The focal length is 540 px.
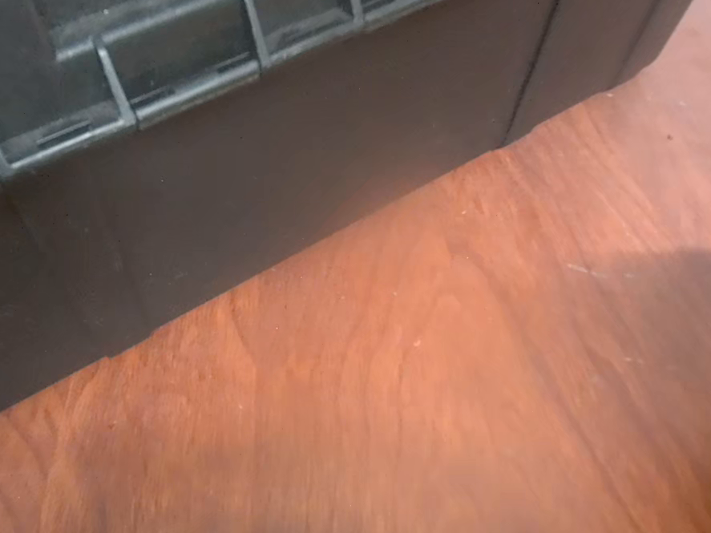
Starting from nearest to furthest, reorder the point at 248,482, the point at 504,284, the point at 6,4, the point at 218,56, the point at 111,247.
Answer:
the point at 6,4, the point at 218,56, the point at 111,247, the point at 248,482, the point at 504,284

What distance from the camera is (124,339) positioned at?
178 millimetres

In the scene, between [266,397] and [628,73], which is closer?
[266,397]

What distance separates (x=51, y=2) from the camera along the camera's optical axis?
0.303ft

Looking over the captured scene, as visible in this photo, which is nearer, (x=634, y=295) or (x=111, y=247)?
(x=111, y=247)

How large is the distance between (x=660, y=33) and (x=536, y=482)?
21.1cm

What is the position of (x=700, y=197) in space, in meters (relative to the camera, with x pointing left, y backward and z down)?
(-0.138, -0.250, -0.027)

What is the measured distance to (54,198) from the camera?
0.113m

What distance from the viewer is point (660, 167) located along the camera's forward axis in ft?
0.853

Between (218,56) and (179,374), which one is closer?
(218,56)

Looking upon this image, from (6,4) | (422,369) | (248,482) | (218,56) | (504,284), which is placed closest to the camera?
(6,4)

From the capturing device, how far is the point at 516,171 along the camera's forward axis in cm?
25.3

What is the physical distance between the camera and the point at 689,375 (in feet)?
0.653

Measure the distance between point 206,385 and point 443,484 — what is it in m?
0.081

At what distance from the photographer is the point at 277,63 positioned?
124 millimetres

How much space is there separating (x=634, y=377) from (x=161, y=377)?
0.158 metres

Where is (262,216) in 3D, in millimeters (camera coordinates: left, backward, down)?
(32, -178, -16)

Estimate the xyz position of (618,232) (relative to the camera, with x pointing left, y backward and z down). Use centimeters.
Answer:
(-10.1, -23.5, -1.3)

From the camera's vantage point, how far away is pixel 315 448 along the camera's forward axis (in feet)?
0.565

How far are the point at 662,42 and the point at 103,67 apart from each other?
0.904 ft

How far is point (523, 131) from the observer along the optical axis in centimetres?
26.4

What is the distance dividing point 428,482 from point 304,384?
1.88 inches

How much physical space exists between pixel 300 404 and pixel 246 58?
106mm
